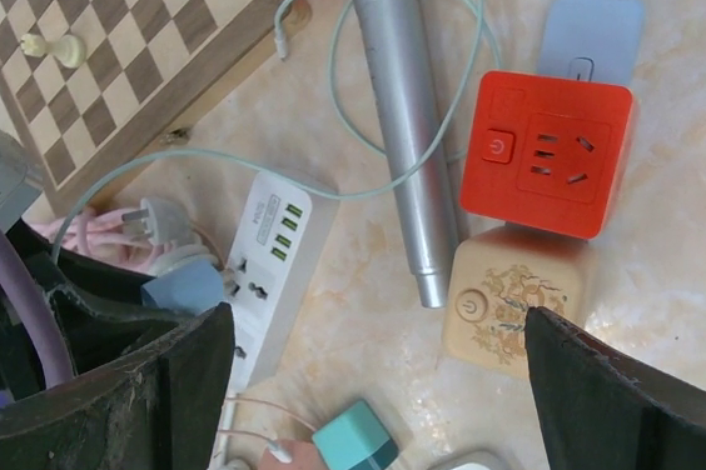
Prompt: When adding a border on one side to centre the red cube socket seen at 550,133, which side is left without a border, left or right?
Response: Left

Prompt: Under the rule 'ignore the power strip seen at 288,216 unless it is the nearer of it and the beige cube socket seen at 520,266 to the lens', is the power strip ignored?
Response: Yes

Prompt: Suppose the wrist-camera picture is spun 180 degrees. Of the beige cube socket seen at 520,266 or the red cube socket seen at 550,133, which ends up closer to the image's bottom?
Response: The red cube socket

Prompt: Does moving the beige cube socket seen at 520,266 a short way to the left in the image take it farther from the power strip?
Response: No

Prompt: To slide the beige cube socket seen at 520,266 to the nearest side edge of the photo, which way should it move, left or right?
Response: Right

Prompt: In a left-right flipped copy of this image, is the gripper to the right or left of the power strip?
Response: Left

